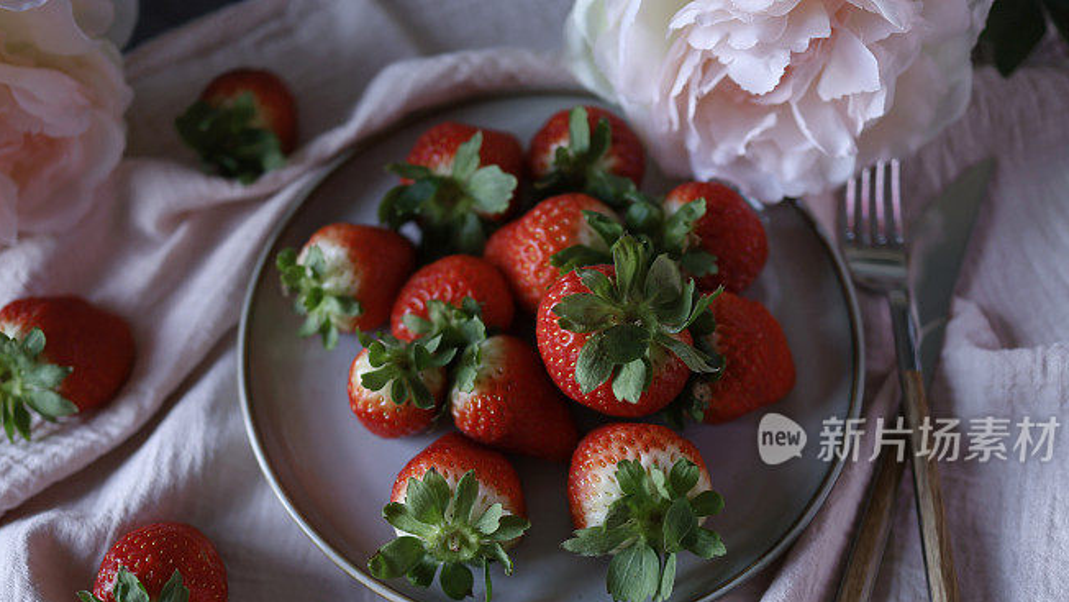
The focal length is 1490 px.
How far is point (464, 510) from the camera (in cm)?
43.3
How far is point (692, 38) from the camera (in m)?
0.459
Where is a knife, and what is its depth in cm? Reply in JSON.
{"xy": [882, 494], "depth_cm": 48.1}
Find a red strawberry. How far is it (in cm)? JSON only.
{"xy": [46, 358], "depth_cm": 48.7}
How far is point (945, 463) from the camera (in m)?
0.489
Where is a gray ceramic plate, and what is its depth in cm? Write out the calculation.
Pixel: (545, 576)
Endpoints: (245, 394), (855, 414)
Size in the image = √((855 − 245)² + (414 − 394)²) = 610 px
Actual size ≈ 19.7 cm
Distance from the camera = focal length × actual size ÷ size in the image = 1490 × 19.7 ÷ 610 = 48.1 cm
